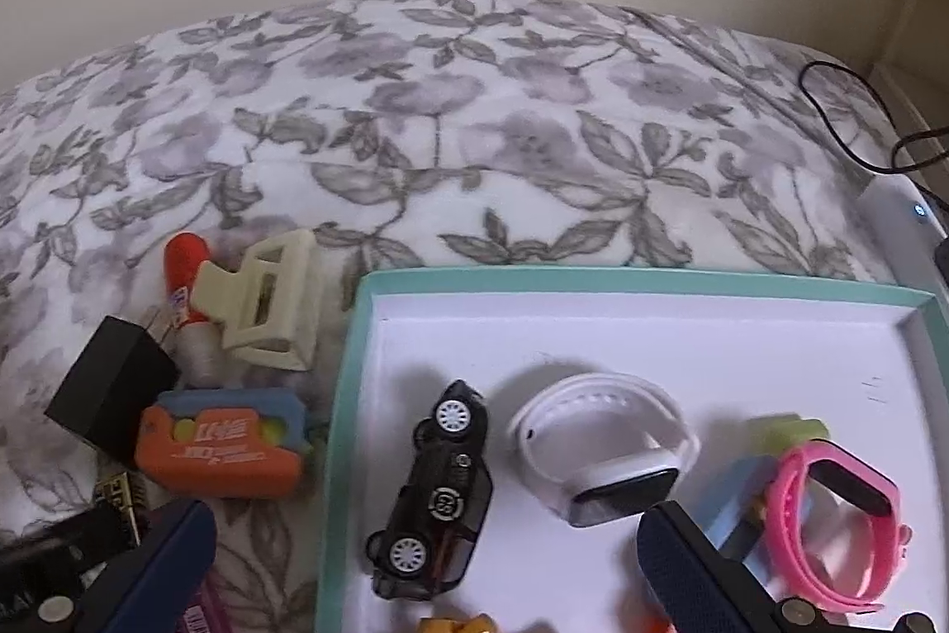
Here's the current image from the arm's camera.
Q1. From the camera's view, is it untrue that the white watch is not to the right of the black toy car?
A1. yes

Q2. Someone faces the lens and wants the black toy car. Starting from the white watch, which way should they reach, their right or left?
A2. right

